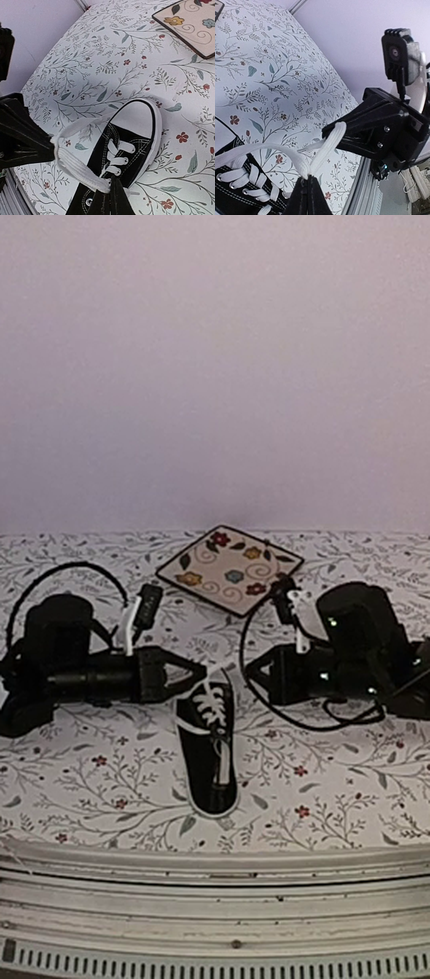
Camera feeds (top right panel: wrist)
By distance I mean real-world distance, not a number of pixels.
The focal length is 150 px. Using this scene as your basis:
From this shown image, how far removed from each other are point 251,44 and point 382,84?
56.0cm

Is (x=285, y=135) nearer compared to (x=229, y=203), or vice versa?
(x=229, y=203)

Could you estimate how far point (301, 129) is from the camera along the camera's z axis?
317 mm

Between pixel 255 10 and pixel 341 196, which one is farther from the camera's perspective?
pixel 255 10

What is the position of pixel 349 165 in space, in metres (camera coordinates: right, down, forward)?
(0.075, 0.155, 0.388)

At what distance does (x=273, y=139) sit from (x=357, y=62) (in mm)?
549

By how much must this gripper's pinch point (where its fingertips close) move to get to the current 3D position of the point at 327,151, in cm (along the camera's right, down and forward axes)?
(1.4, -1.7, 1.8)

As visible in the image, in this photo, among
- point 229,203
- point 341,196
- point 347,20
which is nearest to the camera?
point 229,203

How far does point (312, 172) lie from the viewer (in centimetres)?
9.3

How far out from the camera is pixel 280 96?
12.35 inches

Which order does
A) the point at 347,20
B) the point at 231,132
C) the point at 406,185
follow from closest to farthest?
1. the point at 231,132
2. the point at 347,20
3. the point at 406,185

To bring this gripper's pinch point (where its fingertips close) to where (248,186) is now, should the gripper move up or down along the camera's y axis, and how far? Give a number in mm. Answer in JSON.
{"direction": "down", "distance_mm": 36}

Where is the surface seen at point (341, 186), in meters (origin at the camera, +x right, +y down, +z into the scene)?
(0.046, 0.181, 0.320)

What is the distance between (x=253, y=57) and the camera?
304 mm

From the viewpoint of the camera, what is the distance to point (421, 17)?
19.22 inches

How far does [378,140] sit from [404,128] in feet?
0.105

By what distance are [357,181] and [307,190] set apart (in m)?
0.359

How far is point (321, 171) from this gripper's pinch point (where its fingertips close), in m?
0.217

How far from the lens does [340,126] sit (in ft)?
0.437

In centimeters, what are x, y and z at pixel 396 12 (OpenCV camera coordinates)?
(33.2, -40.7, 52.7)

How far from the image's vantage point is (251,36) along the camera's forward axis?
13.18 inches

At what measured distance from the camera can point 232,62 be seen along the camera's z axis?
0.248m

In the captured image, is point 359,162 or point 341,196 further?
point 359,162

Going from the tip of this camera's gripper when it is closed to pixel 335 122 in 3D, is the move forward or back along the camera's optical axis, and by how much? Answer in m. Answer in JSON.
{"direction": "forward", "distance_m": 0.050}

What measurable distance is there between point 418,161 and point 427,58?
51.5 cm

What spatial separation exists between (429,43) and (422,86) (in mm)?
573

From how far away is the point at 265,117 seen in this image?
0.257 meters
